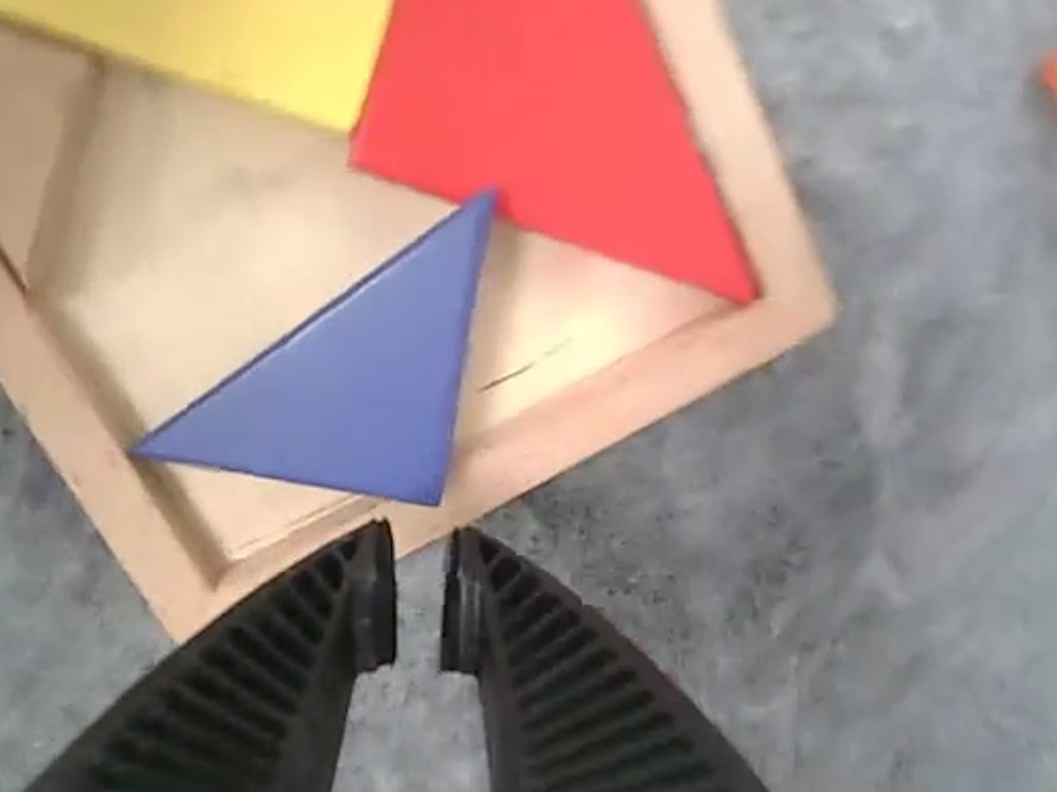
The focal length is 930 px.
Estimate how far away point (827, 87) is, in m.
0.163
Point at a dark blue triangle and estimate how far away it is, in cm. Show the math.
Pixel: (350, 387)
Opposite edges: (309, 318), (440, 499)
Span in the image = sqrt((440 - 309)^2 + (499 - 318)^2) = 223 px
True span: about 3.7 cm
Distance from the camera = focal length * true span / span in the image = 930 * 3.7 / 223 = 15.4 cm
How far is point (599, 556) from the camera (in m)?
0.172
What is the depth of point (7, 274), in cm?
13.7
